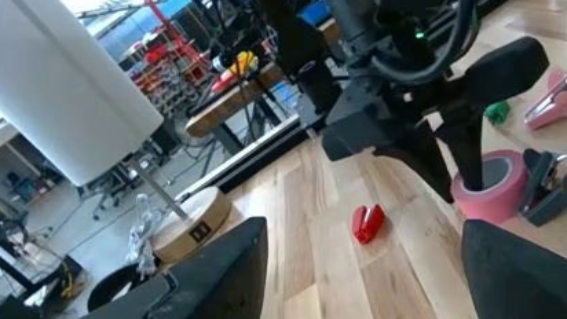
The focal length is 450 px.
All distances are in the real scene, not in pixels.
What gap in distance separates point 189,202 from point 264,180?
140mm

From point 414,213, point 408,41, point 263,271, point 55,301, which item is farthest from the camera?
point 55,301

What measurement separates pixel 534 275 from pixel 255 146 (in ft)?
2.601

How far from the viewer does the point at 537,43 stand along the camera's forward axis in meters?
0.280

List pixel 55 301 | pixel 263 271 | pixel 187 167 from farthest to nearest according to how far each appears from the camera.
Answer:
pixel 187 167
pixel 55 301
pixel 263 271

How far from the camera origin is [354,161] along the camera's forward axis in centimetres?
57.9

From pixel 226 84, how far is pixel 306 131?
134.2 centimetres

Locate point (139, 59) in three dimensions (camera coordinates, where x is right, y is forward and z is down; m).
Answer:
(-1.429, 4.671, -1.003)

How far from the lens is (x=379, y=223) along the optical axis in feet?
1.375

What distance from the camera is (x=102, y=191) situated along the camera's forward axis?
512.2cm

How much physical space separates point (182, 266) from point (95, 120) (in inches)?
22.99

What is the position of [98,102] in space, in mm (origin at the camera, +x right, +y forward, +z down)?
(-241, 614, -75)

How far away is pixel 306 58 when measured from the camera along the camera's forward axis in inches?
27.60

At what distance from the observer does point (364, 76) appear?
13.09 inches

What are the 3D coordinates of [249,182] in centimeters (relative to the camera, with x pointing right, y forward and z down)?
(-5.6, 78.0, 3.9)

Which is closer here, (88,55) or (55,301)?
(88,55)

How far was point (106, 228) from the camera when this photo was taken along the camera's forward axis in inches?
177.18

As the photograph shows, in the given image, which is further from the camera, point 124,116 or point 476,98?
point 124,116

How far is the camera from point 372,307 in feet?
1.119

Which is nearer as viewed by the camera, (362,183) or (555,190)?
(555,190)

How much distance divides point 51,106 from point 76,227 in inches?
182.88

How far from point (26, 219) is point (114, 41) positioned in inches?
77.32

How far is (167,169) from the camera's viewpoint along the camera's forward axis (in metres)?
4.742
